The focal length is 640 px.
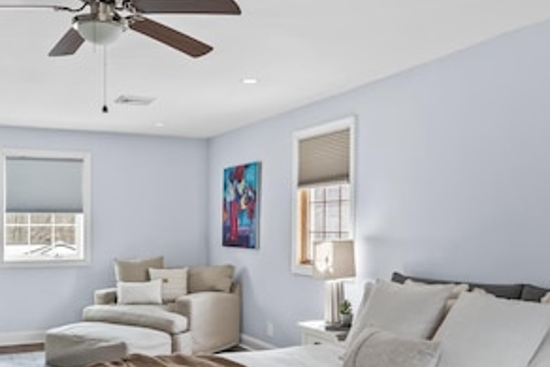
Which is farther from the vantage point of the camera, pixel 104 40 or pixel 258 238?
pixel 258 238

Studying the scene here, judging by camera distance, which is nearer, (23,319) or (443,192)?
(443,192)

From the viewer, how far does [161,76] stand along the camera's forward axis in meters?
4.81

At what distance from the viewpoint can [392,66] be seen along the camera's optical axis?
4.52m

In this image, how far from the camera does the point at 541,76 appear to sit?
11.9ft

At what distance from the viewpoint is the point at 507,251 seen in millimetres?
3709

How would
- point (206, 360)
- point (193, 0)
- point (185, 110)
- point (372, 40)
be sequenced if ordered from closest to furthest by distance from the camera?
1. point (193, 0)
2. point (206, 360)
3. point (372, 40)
4. point (185, 110)

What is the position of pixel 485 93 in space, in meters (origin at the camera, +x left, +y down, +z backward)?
(-1.26, -0.53, -3.97)

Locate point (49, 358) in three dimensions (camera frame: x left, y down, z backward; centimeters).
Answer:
(211, 164, -580)

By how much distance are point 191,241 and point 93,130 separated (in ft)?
5.85

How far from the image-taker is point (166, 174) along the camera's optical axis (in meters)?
7.89

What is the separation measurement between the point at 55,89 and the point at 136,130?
2245 mm

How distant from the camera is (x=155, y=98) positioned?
560 centimetres

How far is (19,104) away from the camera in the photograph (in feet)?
19.1

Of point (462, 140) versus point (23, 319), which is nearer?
point (462, 140)

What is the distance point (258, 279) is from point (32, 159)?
2.95 m

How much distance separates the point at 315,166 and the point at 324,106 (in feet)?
1.71

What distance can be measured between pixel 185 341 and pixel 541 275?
352cm

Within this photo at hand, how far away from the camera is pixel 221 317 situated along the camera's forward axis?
6538 mm

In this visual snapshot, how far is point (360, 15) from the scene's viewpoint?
11.5 feet

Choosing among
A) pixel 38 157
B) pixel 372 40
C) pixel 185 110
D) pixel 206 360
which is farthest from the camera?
pixel 38 157

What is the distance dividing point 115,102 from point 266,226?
6.26ft

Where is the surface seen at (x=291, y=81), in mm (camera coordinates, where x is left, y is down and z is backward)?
(-115, -759, -4961)
